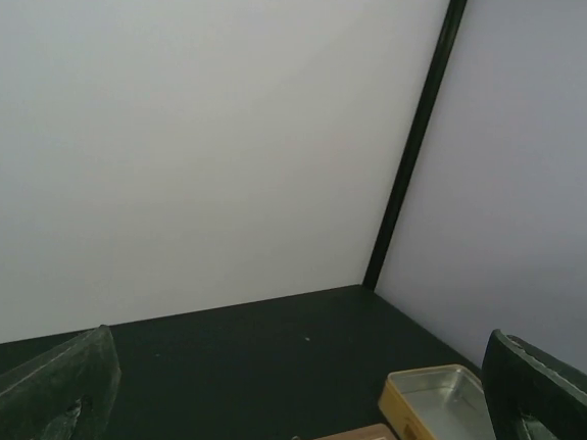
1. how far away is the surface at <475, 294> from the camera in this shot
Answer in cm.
89.3 cm
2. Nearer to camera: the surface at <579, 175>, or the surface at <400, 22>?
the surface at <579, 175>
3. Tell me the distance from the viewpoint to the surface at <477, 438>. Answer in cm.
64.9 cm
